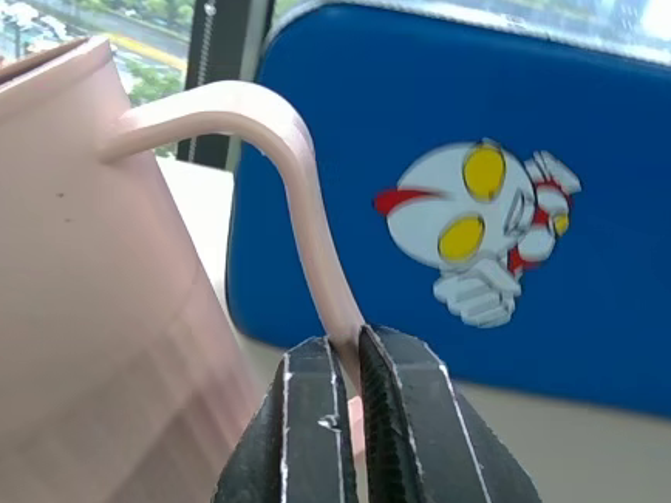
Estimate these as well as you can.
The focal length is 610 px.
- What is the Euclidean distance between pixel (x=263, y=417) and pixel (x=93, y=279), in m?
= 0.038
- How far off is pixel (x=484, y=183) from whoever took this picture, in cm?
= 25.9
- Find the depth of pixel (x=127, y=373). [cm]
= 10.1
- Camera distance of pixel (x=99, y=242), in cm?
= 9.2
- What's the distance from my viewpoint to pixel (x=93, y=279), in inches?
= 3.6
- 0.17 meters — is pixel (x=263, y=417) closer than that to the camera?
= Yes
